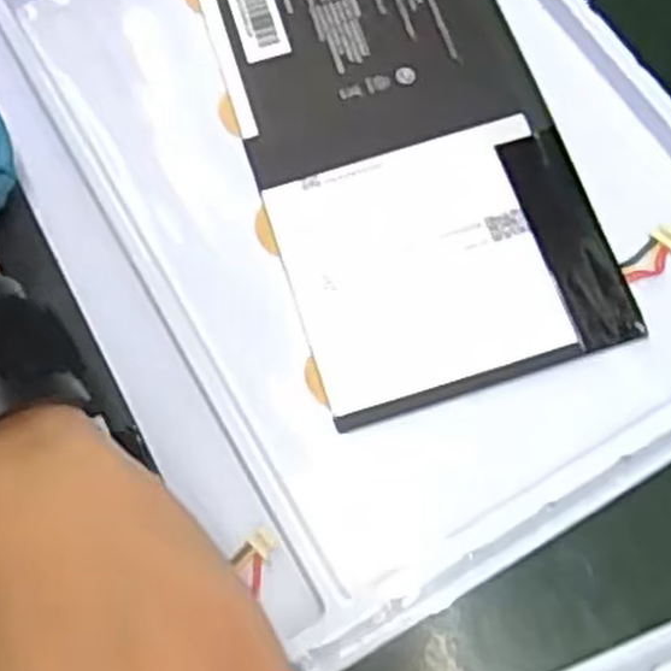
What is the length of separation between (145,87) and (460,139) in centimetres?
10.4

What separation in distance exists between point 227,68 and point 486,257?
0.345 ft

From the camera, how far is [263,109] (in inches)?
11.82

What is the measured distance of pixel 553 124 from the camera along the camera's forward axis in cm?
29.3

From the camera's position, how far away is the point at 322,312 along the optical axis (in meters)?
0.279

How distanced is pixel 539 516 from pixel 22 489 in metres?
0.131

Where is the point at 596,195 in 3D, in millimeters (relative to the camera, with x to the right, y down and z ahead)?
(79, -42, 288)

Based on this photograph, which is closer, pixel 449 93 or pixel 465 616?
pixel 465 616

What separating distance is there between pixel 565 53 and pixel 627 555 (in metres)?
0.152

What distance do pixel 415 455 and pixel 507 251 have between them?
67mm

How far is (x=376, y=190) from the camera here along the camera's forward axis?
28.9 centimetres

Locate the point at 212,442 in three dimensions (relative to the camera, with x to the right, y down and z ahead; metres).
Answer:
(-0.035, 0.030, 0.269)

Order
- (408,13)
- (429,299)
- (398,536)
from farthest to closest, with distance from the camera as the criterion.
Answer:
(408,13) > (429,299) > (398,536)

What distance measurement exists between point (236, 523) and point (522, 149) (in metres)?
0.140

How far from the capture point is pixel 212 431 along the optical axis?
0.270m

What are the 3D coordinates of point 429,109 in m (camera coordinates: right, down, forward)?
(0.029, -0.071, 0.296)

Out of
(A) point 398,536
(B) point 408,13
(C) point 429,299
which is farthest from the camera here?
(B) point 408,13

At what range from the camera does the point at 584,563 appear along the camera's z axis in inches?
10.43

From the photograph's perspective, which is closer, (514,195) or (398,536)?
(398,536)

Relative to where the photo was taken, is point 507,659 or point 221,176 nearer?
point 507,659

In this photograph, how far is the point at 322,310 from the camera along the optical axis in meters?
0.279

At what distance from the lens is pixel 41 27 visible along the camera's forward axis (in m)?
0.312

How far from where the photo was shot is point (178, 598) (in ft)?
0.682
